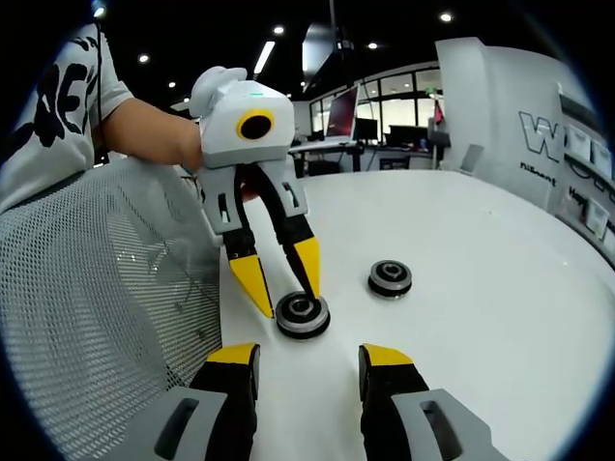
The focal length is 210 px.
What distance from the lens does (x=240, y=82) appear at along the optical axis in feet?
0.41

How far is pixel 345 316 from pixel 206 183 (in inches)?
6.36

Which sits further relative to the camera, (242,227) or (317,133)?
(317,133)

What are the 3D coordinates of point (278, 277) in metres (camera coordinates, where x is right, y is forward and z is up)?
(-0.032, 0.215, -0.051)

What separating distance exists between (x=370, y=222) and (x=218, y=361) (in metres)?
0.30

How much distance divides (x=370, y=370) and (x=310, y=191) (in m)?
0.46

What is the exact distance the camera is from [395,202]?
1.354 feet

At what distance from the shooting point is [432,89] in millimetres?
2133

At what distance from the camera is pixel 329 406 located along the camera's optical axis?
92mm

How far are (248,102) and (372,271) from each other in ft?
0.58

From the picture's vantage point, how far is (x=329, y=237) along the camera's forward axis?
28.8 centimetres

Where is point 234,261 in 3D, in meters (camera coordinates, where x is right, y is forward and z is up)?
(-0.052, 0.138, -0.022)

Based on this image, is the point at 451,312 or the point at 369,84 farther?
the point at 369,84

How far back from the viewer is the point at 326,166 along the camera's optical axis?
93.87 inches

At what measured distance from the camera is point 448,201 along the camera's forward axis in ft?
1.40

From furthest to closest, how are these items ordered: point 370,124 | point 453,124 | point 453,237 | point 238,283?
point 370,124
point 453,124
point 453,237
point 238,283

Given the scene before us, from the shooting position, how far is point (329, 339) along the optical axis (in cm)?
14.2

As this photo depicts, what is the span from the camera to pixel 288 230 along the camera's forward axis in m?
0.16

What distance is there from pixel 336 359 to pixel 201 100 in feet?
0.71

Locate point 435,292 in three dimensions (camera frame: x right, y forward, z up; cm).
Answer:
(13.1, 17.2, -6.1)

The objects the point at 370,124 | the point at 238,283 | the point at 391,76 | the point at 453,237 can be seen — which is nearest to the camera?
the point at 238,283

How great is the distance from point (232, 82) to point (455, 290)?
28.3cm

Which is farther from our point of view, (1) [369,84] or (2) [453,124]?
(1) [369,84]
